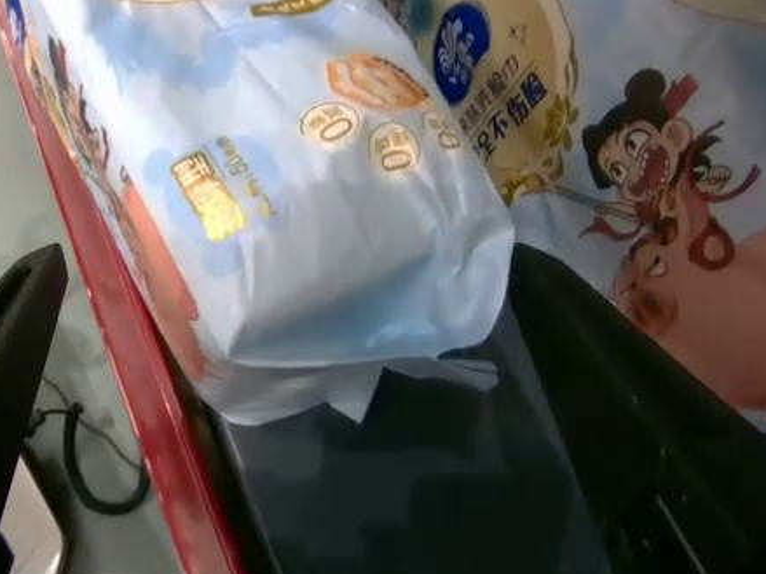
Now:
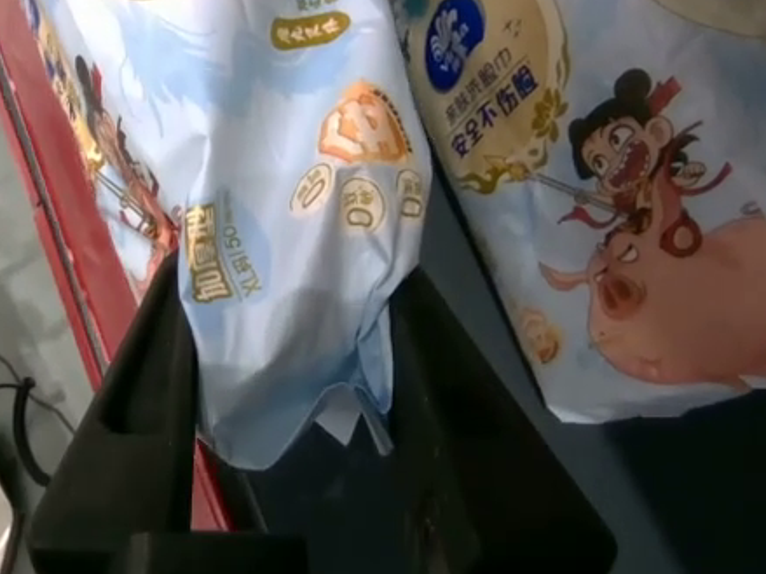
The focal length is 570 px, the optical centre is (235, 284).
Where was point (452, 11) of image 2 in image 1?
[457, 21]
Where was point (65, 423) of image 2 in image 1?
[114, 447]
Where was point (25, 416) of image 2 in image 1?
[75, 441]
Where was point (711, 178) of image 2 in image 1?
[738, 183]
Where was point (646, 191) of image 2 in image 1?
[669, 198]
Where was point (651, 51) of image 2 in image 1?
[663, 48]
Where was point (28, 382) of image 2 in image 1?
[77, 408]
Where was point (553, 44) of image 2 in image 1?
[560, 48]
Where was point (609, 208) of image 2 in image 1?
[632, 218]
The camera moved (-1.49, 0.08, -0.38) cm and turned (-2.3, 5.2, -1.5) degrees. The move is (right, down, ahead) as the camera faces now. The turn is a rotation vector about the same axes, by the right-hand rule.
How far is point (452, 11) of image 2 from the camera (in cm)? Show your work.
In image 1: (457, 21)
Lens distortion: small
With the camera's turn undone = (457, 21) rotated by (2.3, -5.2, 1.5) degrees = (410, 7)
Parallax in x = 410 - 452 = -42 px
Pixels from centre = 410 - 235 = 175 px
Depth = (focal length · move right - pixels from centre · move ahead) / parallax = (570 · (-1.49) - 175 · (-0.38)) / (-42) = (-849.3 - (-66.5)) / (-42) = -782.8 / (-42) = 18.6 cm
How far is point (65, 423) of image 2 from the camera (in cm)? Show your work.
In image 1: (114, 447)
Lens distortion: small
With the camera's turn undone = (114, 447) rotated by (2.3, -5.2, 1.5) degrees = (56, 422)
Parallax in x = 56 - 65 = -9 px, too small to triangulate
Depth by eye ≈ 109.6 cm
